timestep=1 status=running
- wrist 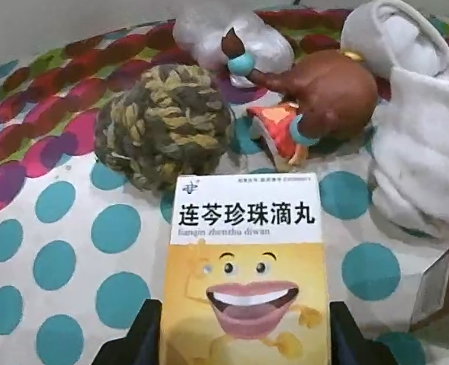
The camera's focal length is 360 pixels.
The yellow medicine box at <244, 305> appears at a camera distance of 104 mm.
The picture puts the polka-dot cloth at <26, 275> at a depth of 148 mm.
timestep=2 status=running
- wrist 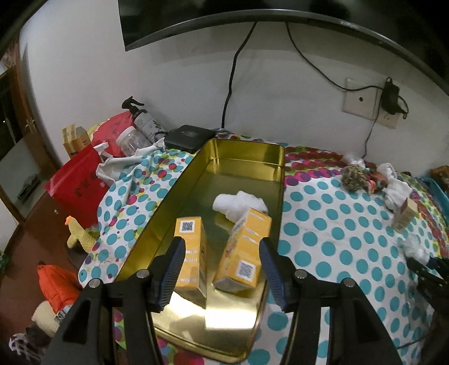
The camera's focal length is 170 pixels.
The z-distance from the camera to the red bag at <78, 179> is 303 mm.
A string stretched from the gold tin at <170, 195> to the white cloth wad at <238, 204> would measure 97 mm.
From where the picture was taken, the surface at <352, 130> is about 311 mm away.
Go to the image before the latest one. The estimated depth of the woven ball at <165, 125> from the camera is 128 mm.
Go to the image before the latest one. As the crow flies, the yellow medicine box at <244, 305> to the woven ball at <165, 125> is 68 mm.
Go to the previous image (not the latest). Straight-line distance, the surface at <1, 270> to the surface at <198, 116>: 122 mm.
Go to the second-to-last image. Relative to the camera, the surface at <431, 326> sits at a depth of 96 mm.
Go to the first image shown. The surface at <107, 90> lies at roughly 208 mm from the camera.
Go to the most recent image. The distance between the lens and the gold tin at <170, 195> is 239 mm.
